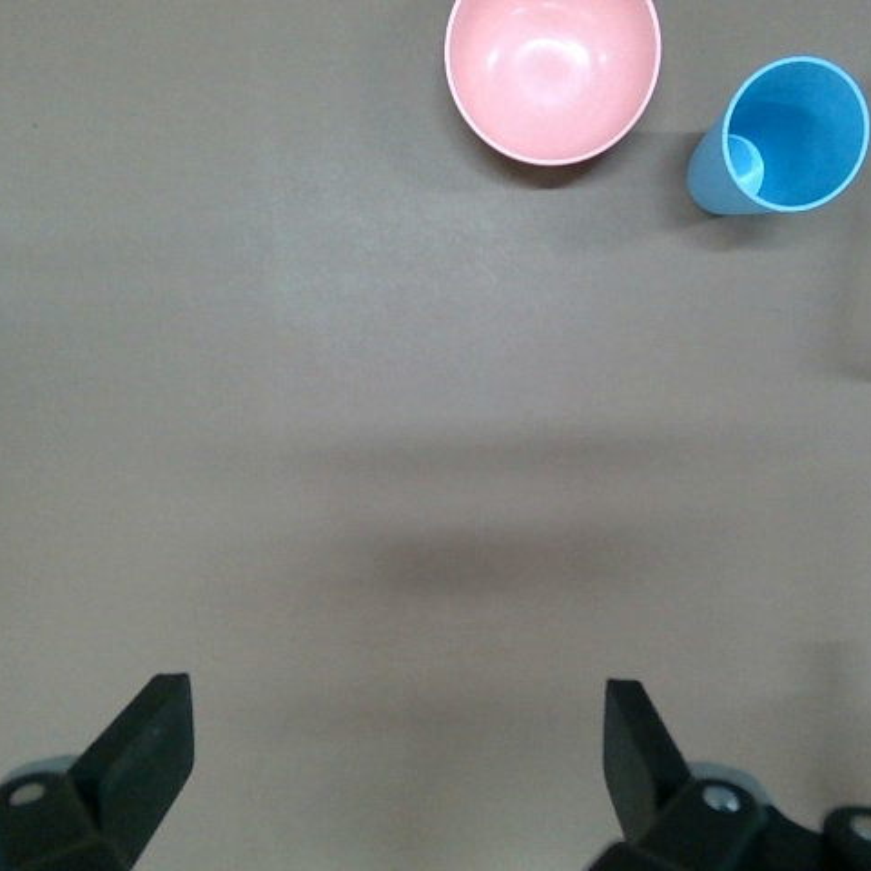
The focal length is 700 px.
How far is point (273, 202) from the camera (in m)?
0.502
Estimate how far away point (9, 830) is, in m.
0.098
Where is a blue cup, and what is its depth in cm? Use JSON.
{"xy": [782, 135], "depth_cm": 46.0}
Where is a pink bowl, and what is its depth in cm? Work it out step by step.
Pixel: (552, 77)
Edges: (449, 83), (655, 83)
Size in pixels = 655 - 449 = 206 px
Physical size ≈ 13.1 cm
Distance from the camera = focal length × physical size / size in pixels = 700 × 13.1 / 206 = 44.5 cm
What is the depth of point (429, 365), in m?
0.520
